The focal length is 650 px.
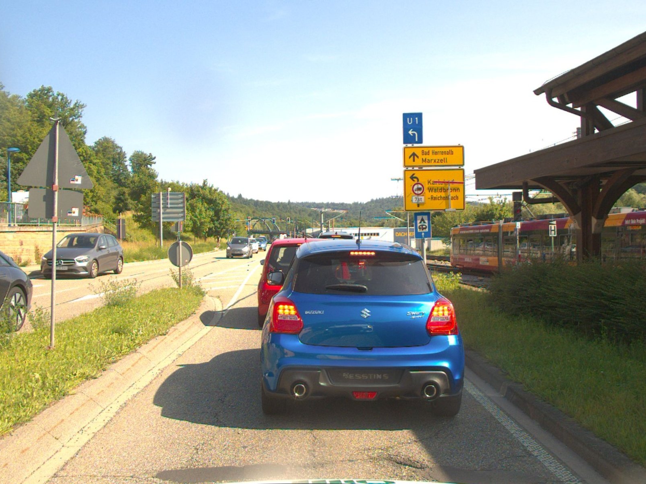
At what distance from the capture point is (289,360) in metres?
5.19

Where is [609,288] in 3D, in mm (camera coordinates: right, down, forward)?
(3632, 568, 8354)

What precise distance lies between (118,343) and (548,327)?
621cm

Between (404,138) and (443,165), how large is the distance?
1.36 metres

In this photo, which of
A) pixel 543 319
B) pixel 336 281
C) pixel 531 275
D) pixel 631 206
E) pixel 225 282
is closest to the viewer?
pixel 336 281

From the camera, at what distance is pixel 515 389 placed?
6.30m

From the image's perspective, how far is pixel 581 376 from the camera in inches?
255

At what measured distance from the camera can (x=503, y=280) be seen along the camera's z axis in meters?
11.3

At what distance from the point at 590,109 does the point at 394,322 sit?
9716mm

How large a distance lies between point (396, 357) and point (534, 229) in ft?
109

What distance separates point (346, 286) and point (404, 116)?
13.7m

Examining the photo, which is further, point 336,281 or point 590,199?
point 590,199

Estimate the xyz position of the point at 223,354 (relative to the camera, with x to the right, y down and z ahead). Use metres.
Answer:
(-1.33, 1.42, 8.63)

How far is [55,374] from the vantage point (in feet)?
20.0

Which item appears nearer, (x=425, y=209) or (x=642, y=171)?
(x=642, y=171)

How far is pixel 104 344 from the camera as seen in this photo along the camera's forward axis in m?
7.91

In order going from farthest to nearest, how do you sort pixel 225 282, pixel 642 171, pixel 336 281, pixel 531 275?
pixel 225 282, pixel 642 171, pixel 531 275, pixel 336 281

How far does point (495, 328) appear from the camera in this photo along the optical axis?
9503mm

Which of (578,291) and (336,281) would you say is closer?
(336,281)

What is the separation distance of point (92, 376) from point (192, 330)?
4.05 metres

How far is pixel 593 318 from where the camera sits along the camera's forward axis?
29.7 feet

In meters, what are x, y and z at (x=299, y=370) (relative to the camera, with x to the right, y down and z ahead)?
(-0.19, 0.97, 5.19)

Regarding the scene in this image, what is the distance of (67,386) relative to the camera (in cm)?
569
